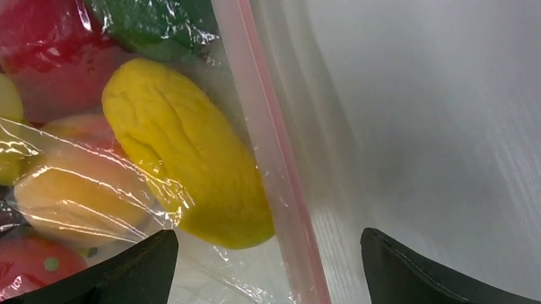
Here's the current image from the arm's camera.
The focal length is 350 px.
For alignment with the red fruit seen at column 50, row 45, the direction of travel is left.
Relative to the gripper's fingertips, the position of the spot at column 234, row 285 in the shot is lower.
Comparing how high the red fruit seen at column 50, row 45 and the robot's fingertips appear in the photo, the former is higher.
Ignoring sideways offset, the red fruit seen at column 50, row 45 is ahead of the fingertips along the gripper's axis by 3 inches.
